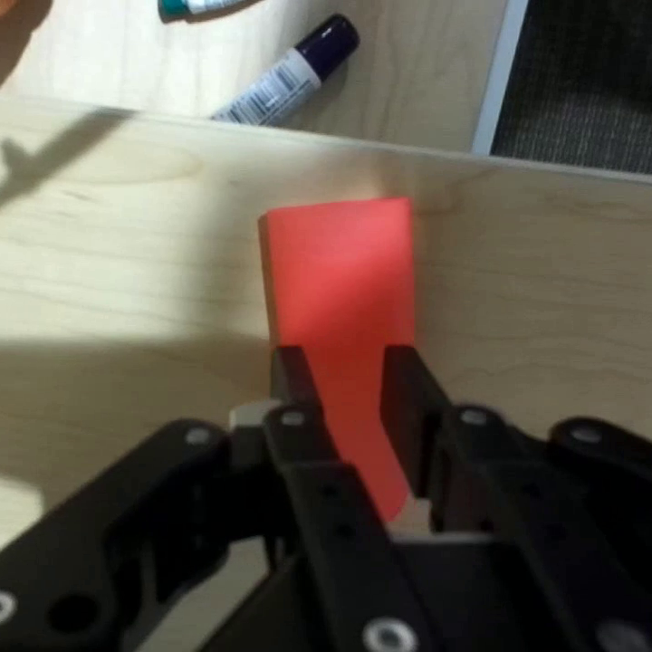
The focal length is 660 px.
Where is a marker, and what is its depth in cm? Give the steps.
Location: (291, 81)
Edge pixels: (275, 63), (307, 100)
Size in the image = √((307 - 275)² + (100 - 63)²) = 49 px
True size ≈ 1.9 cm
Distance from the camera = focal length · true size / size in the image = 660 · 1.9 / 49 = 25.6 cm
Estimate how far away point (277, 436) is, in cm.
12.2
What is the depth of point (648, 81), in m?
0.92
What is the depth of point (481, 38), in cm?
26.6
